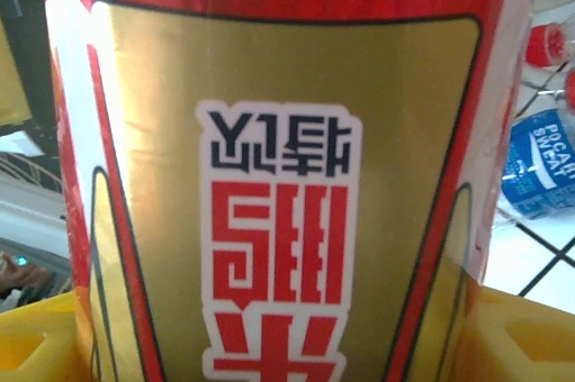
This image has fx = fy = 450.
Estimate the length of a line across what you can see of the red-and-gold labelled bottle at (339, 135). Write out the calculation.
True span ~ 5.6 cm
Edge pixels: (62, 135), (504, 135)
Apparent span = 504 - 62 = 442 px
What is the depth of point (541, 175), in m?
0.264
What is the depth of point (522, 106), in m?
0.362
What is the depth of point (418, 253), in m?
0.055
